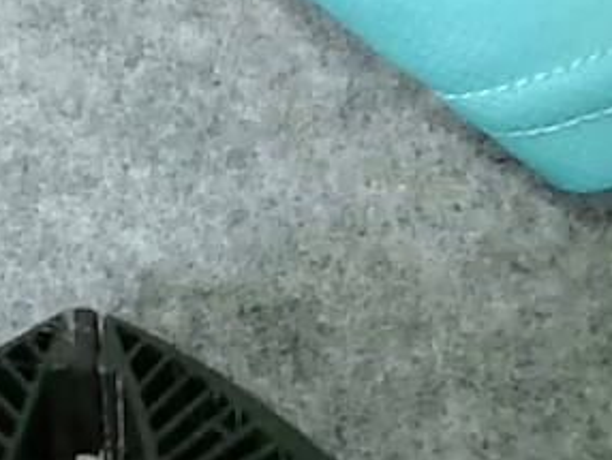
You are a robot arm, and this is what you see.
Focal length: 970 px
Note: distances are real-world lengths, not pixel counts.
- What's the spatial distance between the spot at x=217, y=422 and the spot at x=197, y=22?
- 77 millimetres
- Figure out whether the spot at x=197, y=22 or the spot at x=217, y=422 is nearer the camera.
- the spot at x=217, y=422
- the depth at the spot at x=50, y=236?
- 158 millimetres
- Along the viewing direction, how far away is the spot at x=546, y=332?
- 165 millimetres
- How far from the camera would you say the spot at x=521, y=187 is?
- 165 millimetres
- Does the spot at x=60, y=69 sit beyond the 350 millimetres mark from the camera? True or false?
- false
